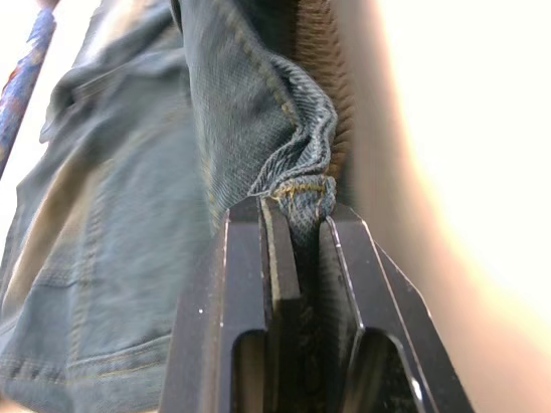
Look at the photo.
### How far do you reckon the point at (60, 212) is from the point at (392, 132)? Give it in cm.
Roughly 25.0 cm in a straight line.

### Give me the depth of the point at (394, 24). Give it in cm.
It's 15.7 cm away.

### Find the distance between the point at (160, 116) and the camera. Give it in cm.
25.4 cm from the camera.

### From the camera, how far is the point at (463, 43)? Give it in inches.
It's about 5.3 in away.

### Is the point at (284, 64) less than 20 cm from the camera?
yes

